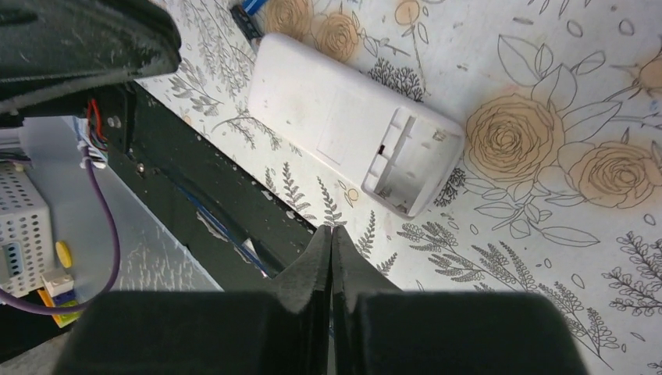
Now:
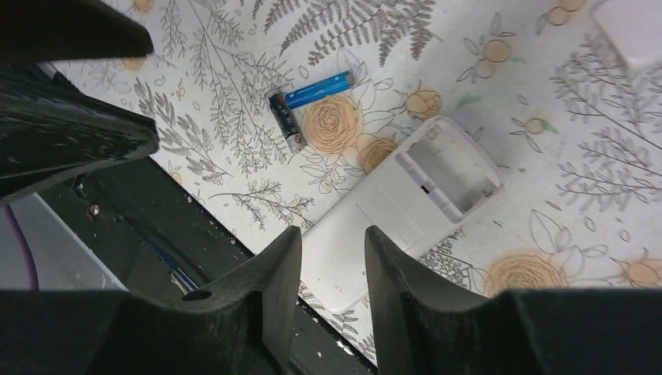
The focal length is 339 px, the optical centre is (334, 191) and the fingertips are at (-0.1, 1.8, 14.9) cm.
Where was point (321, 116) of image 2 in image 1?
[278, 14]
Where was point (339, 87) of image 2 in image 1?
out of view
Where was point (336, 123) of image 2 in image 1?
[290, 16]
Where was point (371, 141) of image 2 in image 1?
[322, 21]
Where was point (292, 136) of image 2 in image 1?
[253, 39]
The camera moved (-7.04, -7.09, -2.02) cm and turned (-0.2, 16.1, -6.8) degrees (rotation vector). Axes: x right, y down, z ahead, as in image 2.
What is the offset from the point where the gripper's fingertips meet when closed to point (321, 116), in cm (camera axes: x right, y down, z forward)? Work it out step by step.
Match in image 1: (278, 14)
Lens distortion: small
Without the rotation = (278, 14) rotated by (0.2, -16.1, 6.8) degrees = (197, -14)
Shift in y = -14 − 116 = -130 px
Pixels from centre = -14 − 191 = -205 px
Depth = (focal length × move down − pixels from centre × move ahead) ÷ shift = (339 × (-7.09) − (-205) × (-2.02)) ÷ (-130) = (-2403.51 − 414.1) ÷ (-130) = -2817.61 ÷ (-130) = 21.7 cm
Right of the camera = (x − centre x) × depth ÷ focal length = (321 − 334) × 21.7 ÷ 339 = -0.8 cm
Down from the camera = (y − centre y) × depth ÷ focal length = (116 − 191) × 21.7 ÷ 339 = -4.8 cm
Offset = (right, down, depth) − fingertips = (-0.8, -4.8, 21.7) − (-0.1, 1.8, 14.9) = (-0.7, -6.6, 6.8) cm
Between the fingers? no
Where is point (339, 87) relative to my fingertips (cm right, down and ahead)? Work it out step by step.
Match in image 1: out of view, so can't triangulate
Estimated depth ≈ 19.7 cm
Right of the camera = (x − centre x) × depth ÷ focal length = (339 − 334) × 19.7 ÷ 339 = 0.3 cm
Down from the camera = (y − centre y) × depth ÷ focal length = (87 − 191) × 19.7 ÷ 339 = -6.0 cm
Offset = (right, down, depth) − fingertips = (0.3, -6.0, 19.7) − (-0.1, 1.8, 14.9) = (0.4, -7.8, 4.8) cm
Between the fingers? no
